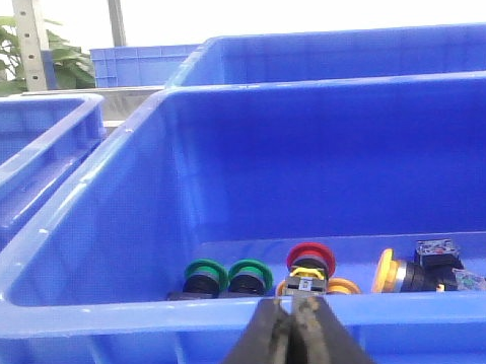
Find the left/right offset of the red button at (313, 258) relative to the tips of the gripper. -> right by 2.2 centimetres
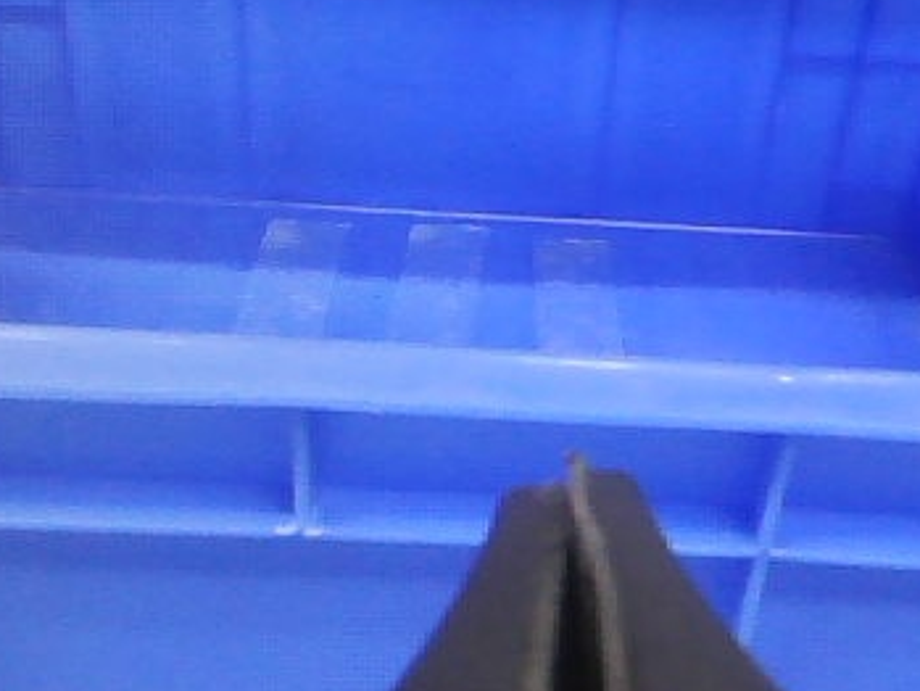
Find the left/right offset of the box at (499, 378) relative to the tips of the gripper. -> left by 0.8 centimetres
